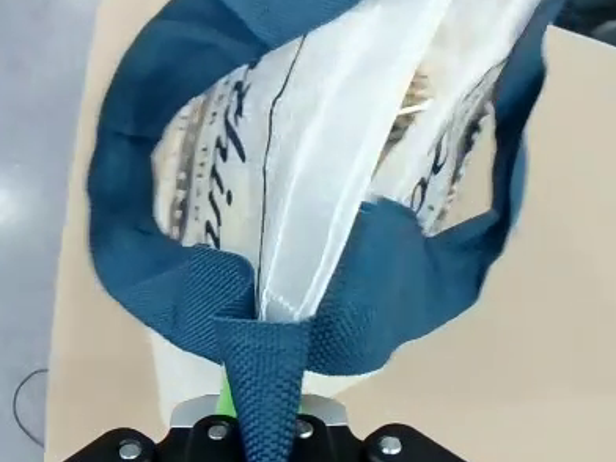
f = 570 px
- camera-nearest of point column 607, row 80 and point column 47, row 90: Point column 607, row 80.
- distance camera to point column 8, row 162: 54 inches.
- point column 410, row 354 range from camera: 18 inches.
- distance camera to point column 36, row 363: 54 inches.
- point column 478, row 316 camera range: 19 inches.
